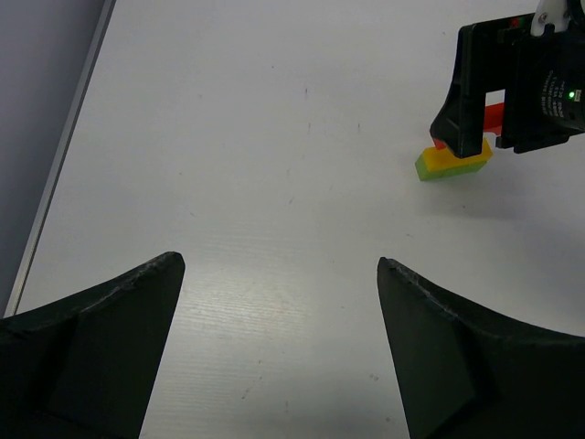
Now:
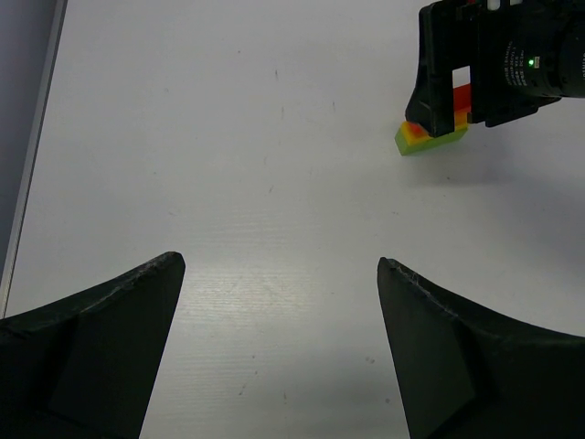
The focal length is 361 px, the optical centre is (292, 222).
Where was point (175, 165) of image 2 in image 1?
[200, 168]
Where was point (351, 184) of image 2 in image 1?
[369, 203]
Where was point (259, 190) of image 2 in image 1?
[279, 200]
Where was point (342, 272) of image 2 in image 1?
[353, 287]
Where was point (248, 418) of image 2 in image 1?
[248, 423]
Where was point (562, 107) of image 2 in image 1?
[579, 150]
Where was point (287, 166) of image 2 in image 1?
[309, 180]
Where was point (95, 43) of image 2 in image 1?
[136, 46]
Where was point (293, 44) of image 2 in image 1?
[325, 65]
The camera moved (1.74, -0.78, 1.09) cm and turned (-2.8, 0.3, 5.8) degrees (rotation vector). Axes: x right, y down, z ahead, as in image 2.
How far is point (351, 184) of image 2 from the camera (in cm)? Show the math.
Match in image 1: (369, 203)
Lens distortion: small
Without the rotation = (369, 203) rotated by (2.8, -0.3, -5.8) degrees = (364, 178)
Disparity in x = 364 - 351 = 13 px
Pixels from centre = 364 - 292 = 72 px
Depth = (focal length * move right - pixels from centre * move ahead) / disparity = (361 * 1.74 - 72 * 1.09) / 13 = (628.14 - 78.48) / 13 = 549.66 / 13 = 42.3 cm
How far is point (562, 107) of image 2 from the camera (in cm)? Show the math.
Match in image 1: (579, 150)
Lens distortion: small
Without the rotation = (579, 150) rotated by (2.8, -0.3, -5.8) degrees = (570, 103)
Disparity in x = 570 - 562 = 8 px, too small to triangulate
Depth ~ 43.5 cm
